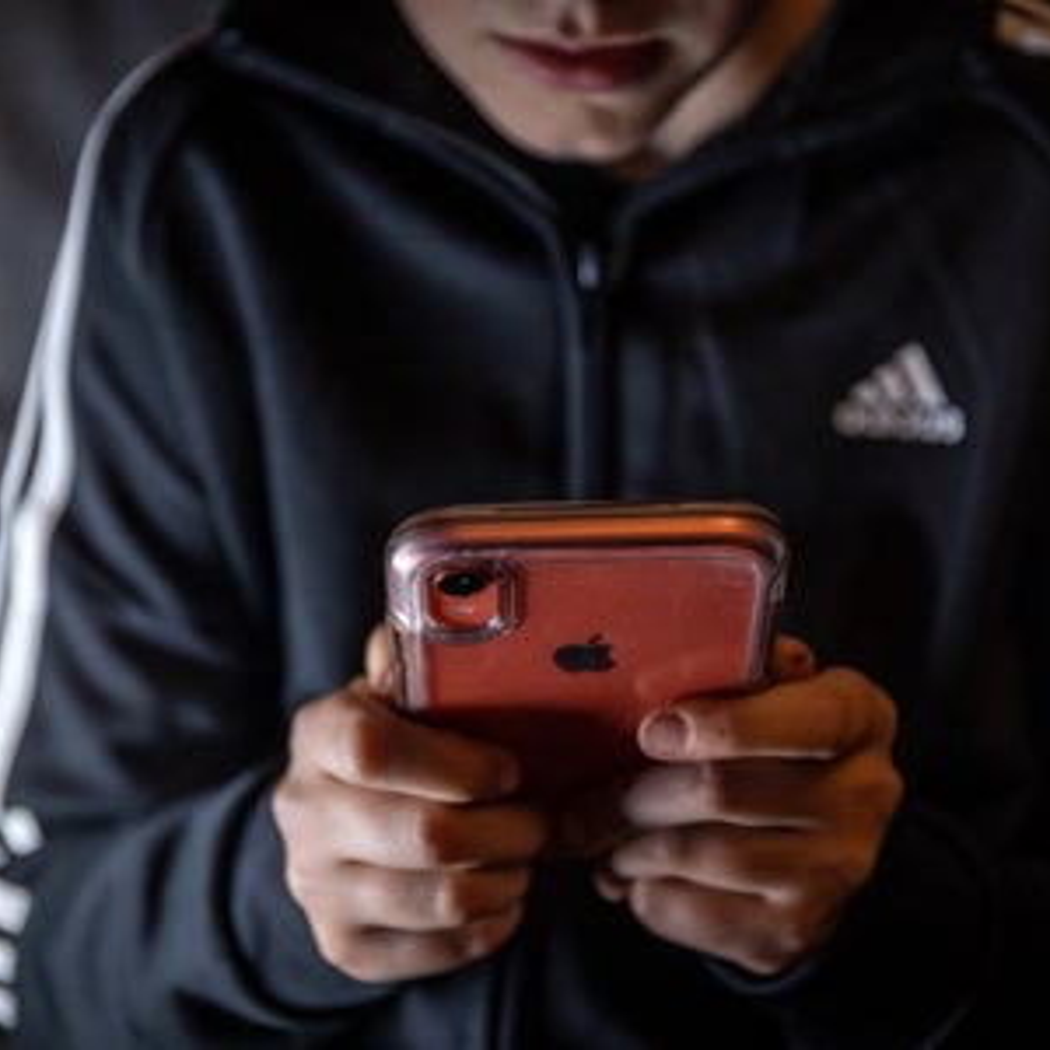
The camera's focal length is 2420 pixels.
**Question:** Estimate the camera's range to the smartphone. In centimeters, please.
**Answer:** 51.8

